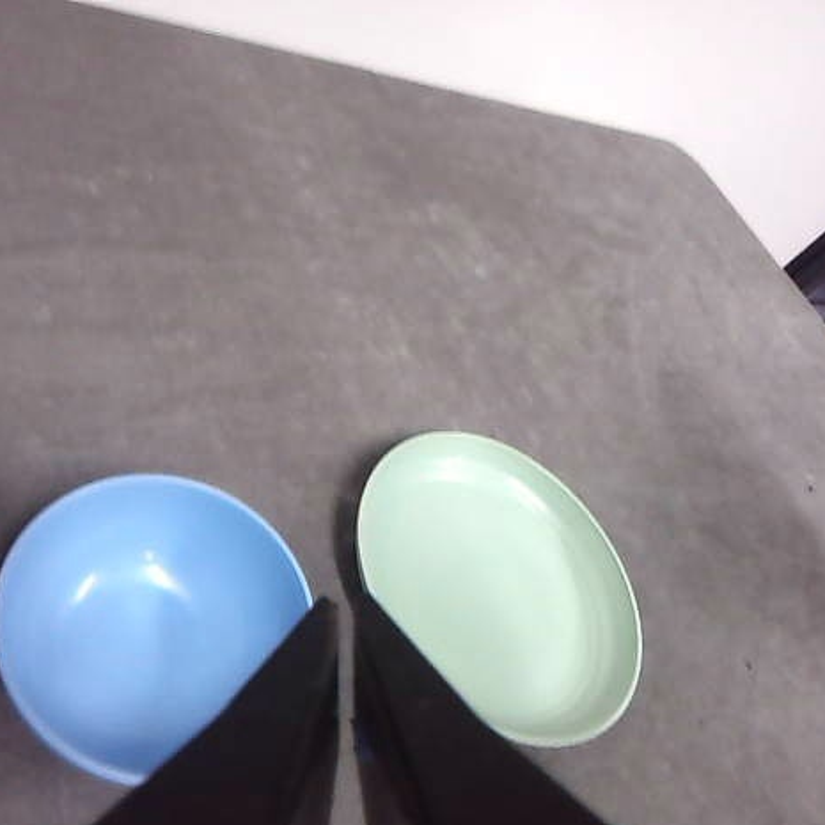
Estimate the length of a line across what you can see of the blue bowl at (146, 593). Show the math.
True size ≈ 13.5 cm
Edge pixels: (24, 717), (239, 503)
Size in the image = √((239 − 24)² + (717 − 503)²) = 303 px
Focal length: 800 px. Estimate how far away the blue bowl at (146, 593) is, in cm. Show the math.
Distance from the camera = focal length × true size / size in the image = 800 × 13.5 / 303 = 35.6 cm
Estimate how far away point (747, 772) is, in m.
0.514
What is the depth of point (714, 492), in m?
0.679
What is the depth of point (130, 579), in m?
0.393
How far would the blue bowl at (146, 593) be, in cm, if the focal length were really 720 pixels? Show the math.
Distance from the camera = focal length × true size / size in the image = 720 × 13.5 / 303 = 32.1 cm
